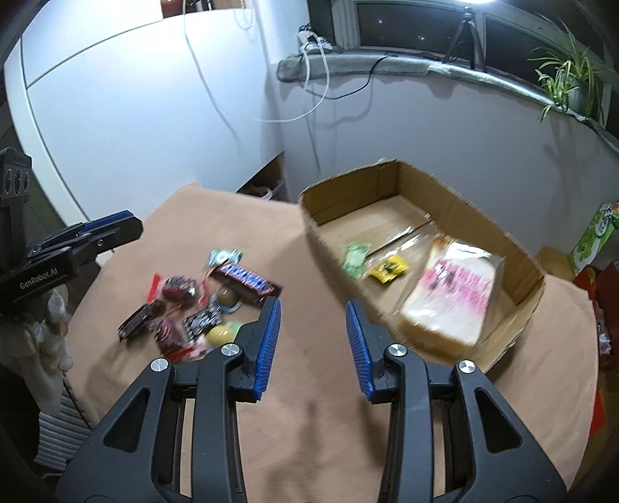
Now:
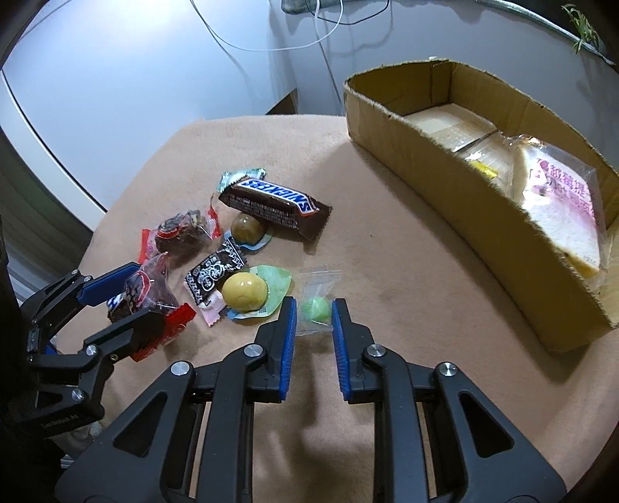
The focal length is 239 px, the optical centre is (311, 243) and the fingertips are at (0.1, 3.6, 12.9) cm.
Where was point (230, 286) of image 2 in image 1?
[212, 333]
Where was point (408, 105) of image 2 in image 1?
[355, 203]
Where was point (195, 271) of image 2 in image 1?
[189, 319]
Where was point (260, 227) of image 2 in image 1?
[235, 297]
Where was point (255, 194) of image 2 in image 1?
[233, 277]
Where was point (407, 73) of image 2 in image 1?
[355, 178]
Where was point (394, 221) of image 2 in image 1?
[321, 301]
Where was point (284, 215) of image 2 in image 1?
[249, 292]
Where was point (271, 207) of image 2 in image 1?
[242, 286]
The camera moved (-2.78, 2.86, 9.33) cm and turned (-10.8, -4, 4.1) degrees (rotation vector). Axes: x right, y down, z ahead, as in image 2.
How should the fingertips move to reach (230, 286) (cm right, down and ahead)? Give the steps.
In image 1: (212, 333)
Lens distortion: too large to triangulate
Depth by eye ~ 14.1 cm
Right of the camera ~ -5.0 cm
Down from the camera ~ 2.6 cm
From the fingertips = (right, down, depth) - fingertips = (-5.0, 2.6, 14.1) - (0.1, 3.6, 12.9) = (-5.1, -1.0, 1.2) cm
If I closed now, would that point be between the fingertips? no
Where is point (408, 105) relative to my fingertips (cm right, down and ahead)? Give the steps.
In image 1: (355, 203)
Lens distortion: too large to triangulate
Depth by eye ~ 21.2 cm
Right of the camera ~ 10.6 cm
Down from the camera ~ -15.0 cm
From the fingertips = (right, down, depth) - fingertips = (10.6, -15.0, 21.2) - (0.1, 3.6, 12.9) = (10.5, -18.6, 8.3) cm
If I closed now, would that point be between the fingertips? no
